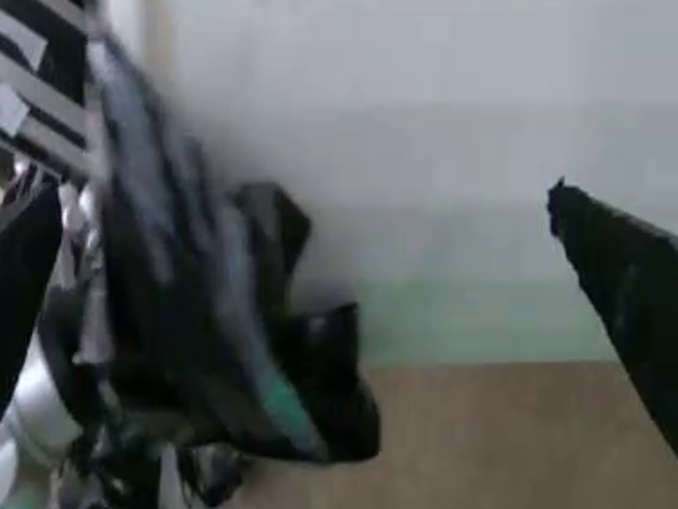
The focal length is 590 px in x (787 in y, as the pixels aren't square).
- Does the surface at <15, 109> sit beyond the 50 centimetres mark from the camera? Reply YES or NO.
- YES
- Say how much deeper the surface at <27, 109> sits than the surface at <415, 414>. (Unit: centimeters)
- approx. 40.2 centimetres
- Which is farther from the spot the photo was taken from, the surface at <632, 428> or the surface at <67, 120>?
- the surface at <67, 120>
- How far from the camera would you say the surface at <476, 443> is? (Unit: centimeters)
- approx. 62.2 centimetres
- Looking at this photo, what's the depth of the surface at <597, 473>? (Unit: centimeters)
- approx. 53.8 centimetres
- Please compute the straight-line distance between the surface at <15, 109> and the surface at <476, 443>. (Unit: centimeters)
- approx. 97.1 centimetres
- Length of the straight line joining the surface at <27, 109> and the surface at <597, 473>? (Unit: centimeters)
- approx. 106.8 centimetres
